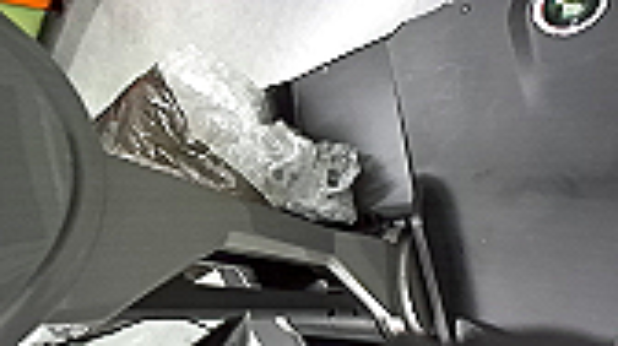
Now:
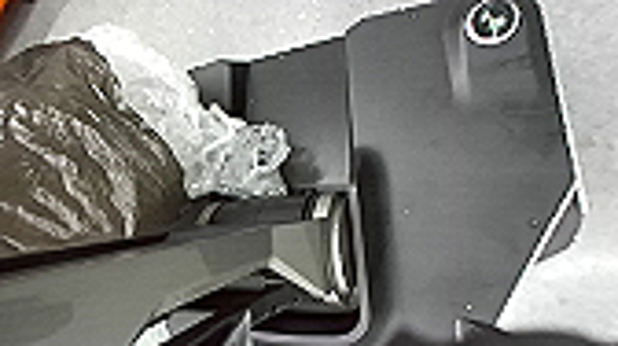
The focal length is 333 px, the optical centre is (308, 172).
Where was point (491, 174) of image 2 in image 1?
[583, 194]
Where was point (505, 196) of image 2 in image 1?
[604, 220]
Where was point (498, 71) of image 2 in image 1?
[583, 65]
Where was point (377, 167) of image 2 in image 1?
[441, 192]
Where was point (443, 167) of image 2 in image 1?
[520, 188]
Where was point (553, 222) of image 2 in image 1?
out of view
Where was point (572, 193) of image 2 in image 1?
out of view
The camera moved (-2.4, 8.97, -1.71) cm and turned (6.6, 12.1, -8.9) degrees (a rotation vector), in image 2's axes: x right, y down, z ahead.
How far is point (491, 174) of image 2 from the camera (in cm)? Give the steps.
Match in image 1: (583, 194)
Lens distortion: small
Without the rotation = (583, 194) rotated by (-6.6, -12.1, 8.9) degrees = (477, 260)
Disparity in y = 260 - 174 = 86 px
Pixels from centre = 260 - 172 = 88 px
Depth = (focal length * move down - pixels from centre * move ahead) / disparity = (333 * 8.97 - 88 * (-1.71)) / 86 = (2987.01 - (-150.48)) / 86 = 3137.49 / 86 = 36.5 cm
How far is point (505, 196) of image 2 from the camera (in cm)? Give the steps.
Match in image 1: (604, 220)
Lens distortion: small
Without the rotation = (604, 220) rotated by (-6.6, -12.1, 8.9) degrees = (491, 286)
Disparity in y = 286 - 196 = 90 px
Pixels from centre = 286 - 172 = 114 px
Depth = (focal length * move down - pixels from centre * move ahead) / disparity = (333 * 8.97 - 114 * (-1.71)) / 90 = (2987.01 - (-194.94)) / 90 = 3181.95 / 90 = 35.4 cm
